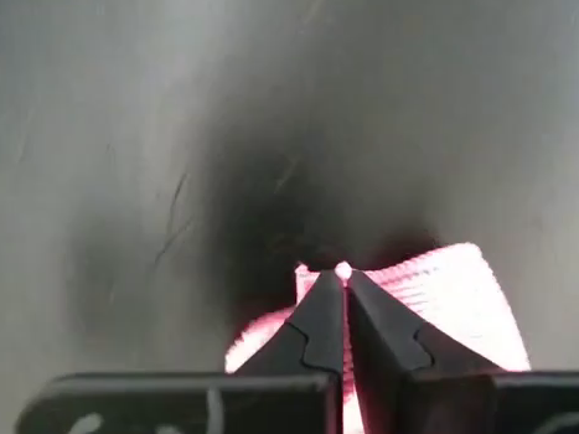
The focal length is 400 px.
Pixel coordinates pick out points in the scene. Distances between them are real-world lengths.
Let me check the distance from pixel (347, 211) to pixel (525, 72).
Roughly 7 cm.

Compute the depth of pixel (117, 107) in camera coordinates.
That's 11 cm.

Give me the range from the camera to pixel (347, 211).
Looks like 12 cm.

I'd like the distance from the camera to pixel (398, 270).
Looks like 11 cm.

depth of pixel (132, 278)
Roughly 11 cm from the viewpoint.

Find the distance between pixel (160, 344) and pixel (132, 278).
They're about 2 cm apart.

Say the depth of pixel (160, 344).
It's 11 cm away.

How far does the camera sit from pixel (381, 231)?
Depth: 12 cm.

